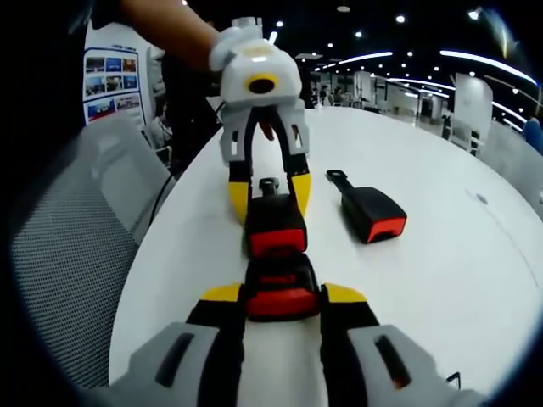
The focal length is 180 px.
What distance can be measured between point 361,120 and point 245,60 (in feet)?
2.773

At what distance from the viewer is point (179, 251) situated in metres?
0.168

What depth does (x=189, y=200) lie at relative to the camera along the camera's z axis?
0.818ft

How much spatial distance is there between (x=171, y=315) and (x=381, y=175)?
347 millimetres

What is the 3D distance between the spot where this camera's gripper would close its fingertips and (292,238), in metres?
0.042

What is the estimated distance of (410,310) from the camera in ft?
0.313

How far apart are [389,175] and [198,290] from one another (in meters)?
0.326

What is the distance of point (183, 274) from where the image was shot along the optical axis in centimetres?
14.5

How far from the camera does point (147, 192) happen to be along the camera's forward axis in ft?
0.844

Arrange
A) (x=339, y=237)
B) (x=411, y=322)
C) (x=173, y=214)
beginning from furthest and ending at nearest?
(x=173, y=214) > (x=339, y=237) > (x=411, y=322)

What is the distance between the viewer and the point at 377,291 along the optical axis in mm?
117

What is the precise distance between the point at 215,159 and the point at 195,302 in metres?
0.334

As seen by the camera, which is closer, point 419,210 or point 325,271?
point 325,271

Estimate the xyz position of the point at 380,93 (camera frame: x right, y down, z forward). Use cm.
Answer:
(338.9, -381.7, 428.5)

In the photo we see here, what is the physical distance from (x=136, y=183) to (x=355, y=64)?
679.5cm

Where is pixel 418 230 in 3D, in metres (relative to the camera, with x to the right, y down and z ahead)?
(0.166, 0.025, 0.162)

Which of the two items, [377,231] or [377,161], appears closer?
[377,231]

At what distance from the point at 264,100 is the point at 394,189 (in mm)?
224

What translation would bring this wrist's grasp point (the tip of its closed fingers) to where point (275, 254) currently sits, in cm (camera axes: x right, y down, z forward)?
(-0.6, -2.7, 0.9)

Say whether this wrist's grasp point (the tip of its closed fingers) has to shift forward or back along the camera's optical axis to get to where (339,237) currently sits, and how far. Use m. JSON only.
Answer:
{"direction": "forward", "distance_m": 0.044}

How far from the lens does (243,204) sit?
180mm

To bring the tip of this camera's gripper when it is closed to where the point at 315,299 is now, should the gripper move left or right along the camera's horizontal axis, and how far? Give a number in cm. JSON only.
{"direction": "right", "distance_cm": 1.9}

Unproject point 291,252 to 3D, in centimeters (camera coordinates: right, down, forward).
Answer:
(1.1, 3.3, 13.7)

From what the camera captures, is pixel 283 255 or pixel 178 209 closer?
pixel 283 255

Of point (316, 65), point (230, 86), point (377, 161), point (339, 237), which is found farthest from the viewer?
point (316, 65)

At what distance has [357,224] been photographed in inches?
6.45

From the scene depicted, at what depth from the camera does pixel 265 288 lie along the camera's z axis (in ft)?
0.345
